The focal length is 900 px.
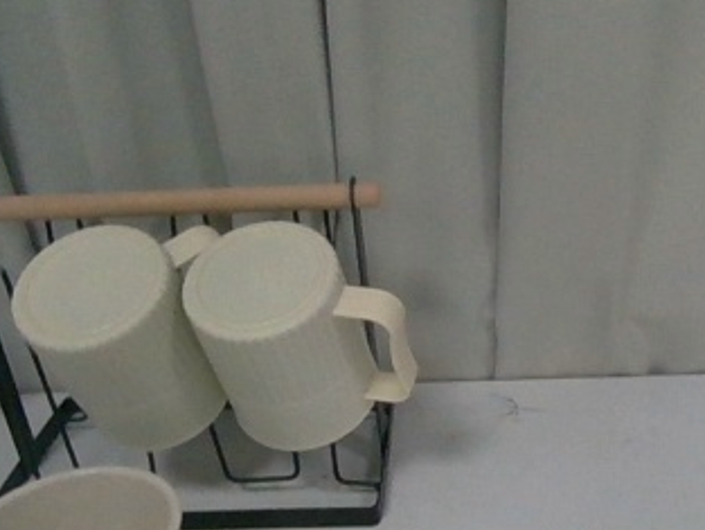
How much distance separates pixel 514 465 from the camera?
542 mm

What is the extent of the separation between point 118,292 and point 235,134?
0.461ft

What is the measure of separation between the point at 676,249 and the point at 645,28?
0.477 feet

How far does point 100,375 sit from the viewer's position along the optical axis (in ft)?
1.437

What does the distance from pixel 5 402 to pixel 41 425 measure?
2.67 inches

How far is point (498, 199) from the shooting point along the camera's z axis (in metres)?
0.548

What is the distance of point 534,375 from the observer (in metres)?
0.627

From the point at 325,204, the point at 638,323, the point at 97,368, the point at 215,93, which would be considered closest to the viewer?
the point at 97,368

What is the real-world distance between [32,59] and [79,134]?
47mm

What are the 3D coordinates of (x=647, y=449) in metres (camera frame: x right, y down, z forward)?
(0.186, 0.116, 0.542)

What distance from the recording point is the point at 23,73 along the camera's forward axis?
55.2cm

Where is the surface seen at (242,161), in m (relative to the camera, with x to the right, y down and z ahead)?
(-0.063, -0.060, 0.548)

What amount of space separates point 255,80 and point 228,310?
6.09 inches

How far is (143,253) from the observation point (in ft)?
1.480

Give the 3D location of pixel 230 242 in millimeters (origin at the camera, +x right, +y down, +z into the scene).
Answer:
(-58, -10, 454)

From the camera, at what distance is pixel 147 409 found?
1.521ft

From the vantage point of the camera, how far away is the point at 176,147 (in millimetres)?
559

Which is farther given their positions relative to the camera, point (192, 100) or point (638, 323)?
point (638, 323)

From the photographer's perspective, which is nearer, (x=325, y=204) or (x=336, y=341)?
(x=336, y=341)

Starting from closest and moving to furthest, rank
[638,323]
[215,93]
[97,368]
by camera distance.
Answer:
[97,368]
[215,93]
[638,323]

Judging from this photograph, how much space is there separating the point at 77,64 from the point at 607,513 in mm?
386

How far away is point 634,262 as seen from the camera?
564 mm

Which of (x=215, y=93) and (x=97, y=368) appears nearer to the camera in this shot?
(x=97, y=368)
